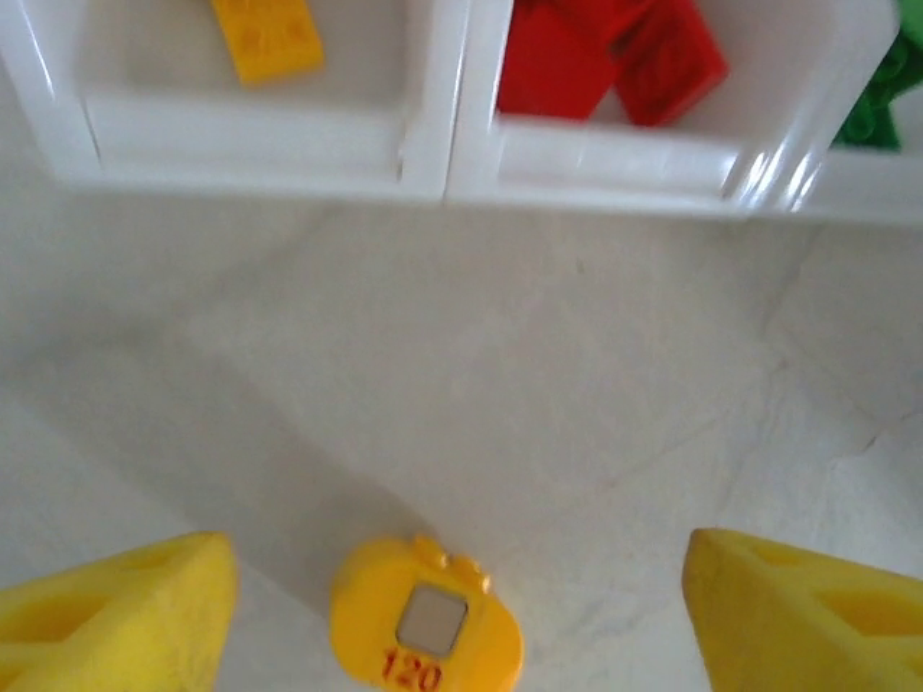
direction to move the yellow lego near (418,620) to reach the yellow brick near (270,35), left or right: left
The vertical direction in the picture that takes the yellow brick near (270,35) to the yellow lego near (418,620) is down.
